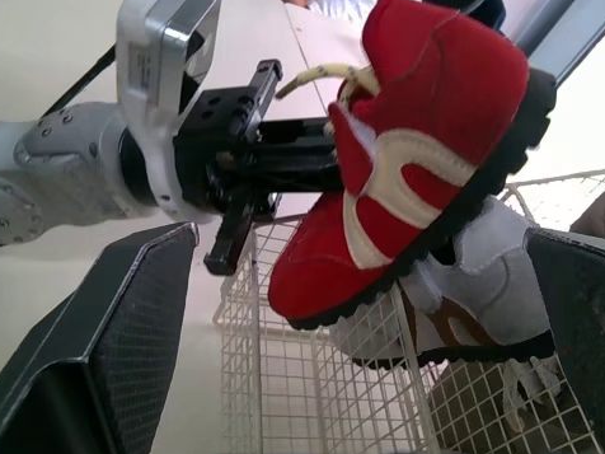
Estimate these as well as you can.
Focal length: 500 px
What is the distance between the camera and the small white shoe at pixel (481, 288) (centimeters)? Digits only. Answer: 16.7
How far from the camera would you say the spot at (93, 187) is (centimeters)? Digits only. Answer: 24.0
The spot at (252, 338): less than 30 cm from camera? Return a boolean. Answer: true
